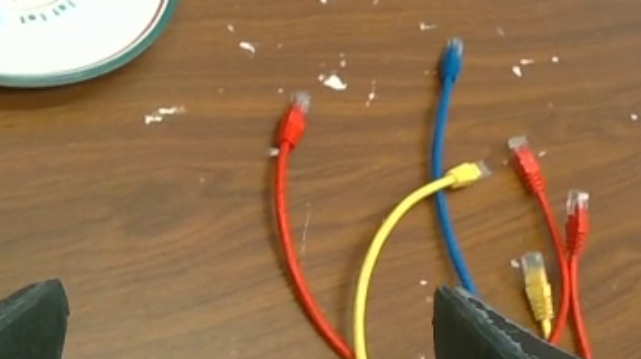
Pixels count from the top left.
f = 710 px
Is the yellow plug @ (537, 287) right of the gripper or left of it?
Right
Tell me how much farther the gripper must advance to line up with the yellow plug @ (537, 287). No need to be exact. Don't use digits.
Seventeen centimetres
